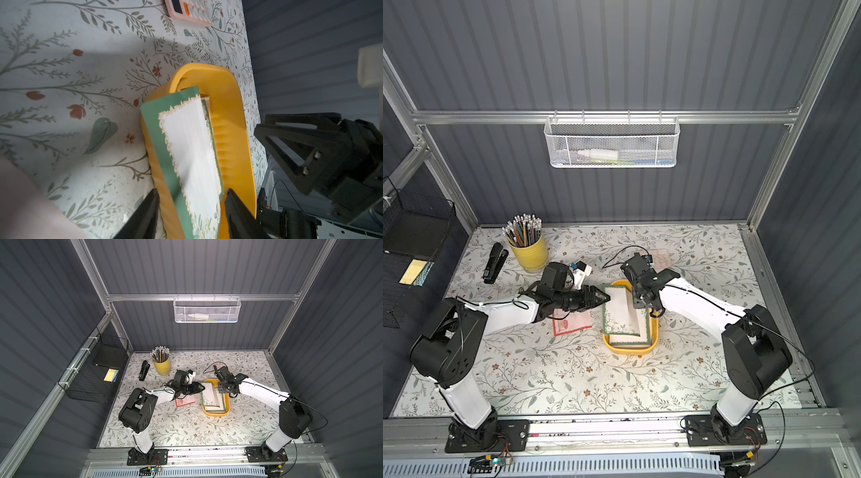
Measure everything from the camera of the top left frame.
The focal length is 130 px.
Query: Vertical misalignment, gripper frame, to the top green-bordered sheet @ (186, 145): how much and which way (cm)?
Result: up by 2.0cm
Query: What's the approach-axis offset to the top green-bordered sheet @ (186, 145) from the fingertips (cm)?
Result: about 2.9cm
